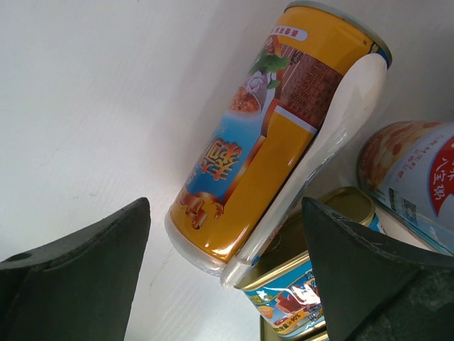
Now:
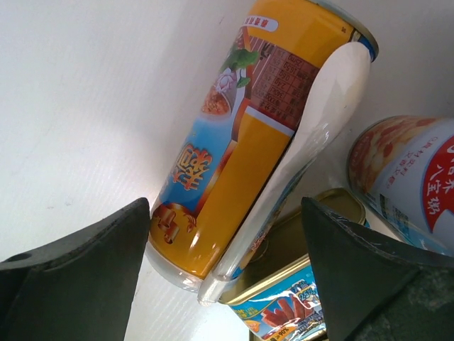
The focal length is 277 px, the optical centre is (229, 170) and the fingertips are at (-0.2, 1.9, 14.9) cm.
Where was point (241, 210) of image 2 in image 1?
[265, 200]
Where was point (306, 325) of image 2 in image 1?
[316, 311]
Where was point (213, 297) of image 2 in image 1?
[235, 279]
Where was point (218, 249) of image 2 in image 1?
[242, 236]
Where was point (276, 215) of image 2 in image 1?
[293, 207]
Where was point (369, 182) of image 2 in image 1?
[379, 179]
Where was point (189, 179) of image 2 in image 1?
[218, 170]
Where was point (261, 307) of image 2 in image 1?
[275, 293]
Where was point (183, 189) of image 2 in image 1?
[212, 179]
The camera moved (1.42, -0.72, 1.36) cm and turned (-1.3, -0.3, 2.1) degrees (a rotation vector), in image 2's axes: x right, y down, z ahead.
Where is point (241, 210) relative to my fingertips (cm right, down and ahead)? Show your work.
In image 1: (265, 200)
Lens distortion: small
With the camera's turn undone = (265, 200) rotated by (1.3, 0.3, -2.1) degrees = (267, 192)
Parallax in x = 267 - 241 = 26 px
Pixels from centre = 267 - 229 = 38 px
Depth = (focal length × move right - pixels from centre × move ahead) / parallax = (277 × 1.42 - 38 × 1.36) / 26 = (393.34 - 51.68) / 26 = 341.66 / 26 = 13.1 cm
Right of the camera = (x - centre x) × depth / focal length = (241 - 229) × 13.1 / 277 = 0.6 cm
Down from the camera = (y - centre y) × depth / focal length = (210 - 170) × 13.1 / 277 = 1.9 cm
Offset = (right, down, depth) - fingertips = (0.6, 1.9, 13.1) - (-0.2, 1.9, 14.9) = (0.8, 0.0, -1.8) cm
Between the fingers? maybe
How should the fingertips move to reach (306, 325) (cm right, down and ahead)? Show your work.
In image 1: (316, 311)
Lens distortion: small
With the camera's turn undone = (316, 311) rotated by (1.3, 0.3, -2.1) degrees = (322, 300)
Parallax in y = 300 - 325 = -25 px
Pixels from centre = 300 - 170 = 130 px
Depth = (focal length × move down - pixels from centre × move ahead) / parallax = (277 × (-0.72) - 130 × 1.36) / (-25) = (-199.44 - 176.8) / (-25) = -376.24 / (-25) = 15.0 cm
Right of the camera = (x - centre x) × depth / focal length = (306 - 229) × 15.0 / 277 = 4.2 cm
Down from the camera = (y - centre y) × depth / focal length = (325 - 170) × 15.0 / 277 = 8.4 cm
Offset = (right, down, depth) - fingertips = (4.2, 8.4, 15.0) - (-0.2, 1.9, 14.9) = (4.4, 6.5, 0.1) cm
Between the fingers? no
